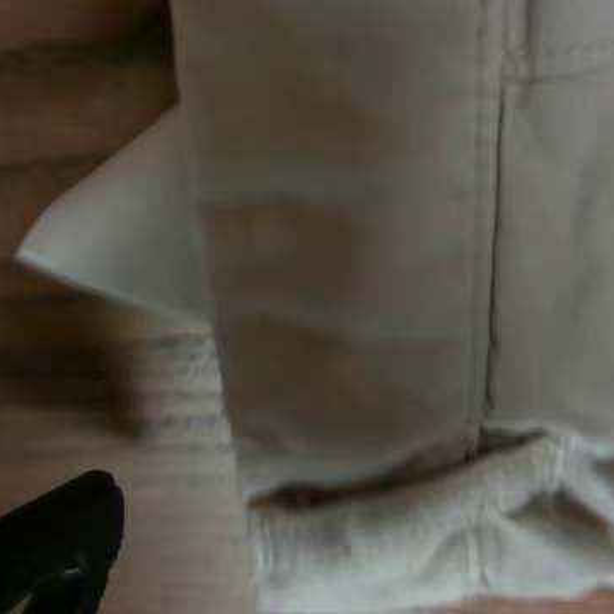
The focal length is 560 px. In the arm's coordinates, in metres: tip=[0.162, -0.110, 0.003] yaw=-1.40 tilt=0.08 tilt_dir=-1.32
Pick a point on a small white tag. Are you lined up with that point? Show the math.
Small white tag: at (115, 231)
Going straight down, the gripper lands at: (374, 493)
Offset right in the picture ≈ -0.039 m
Offset up in the picture ≈ 0.046 m
Picture right, in the arm's axes = (cos(yaw), sin(yaw)) = (cos(-1.40), sin(-1.40)) = (0.170, -0.985)
Picture up, in the arm's axes = (-sin(yaw), cos(yaw)) = (0.985, 0.170)
Move = offset right × picture right + offset up × picture up = -0.039 × (0.170, -0.985) + 0.046 × (0.985, 0.170) = (0.039, 0.046) m
Goal = tip + move = (0.162, -0.110) + (0.039, 0.046) = (0.201, -0.064) m
Length of the move = √(0.039² + 0.046²) = 0.060 m
Lined up (within 0.02 m)? 0.060 ≥ 0.02, so no
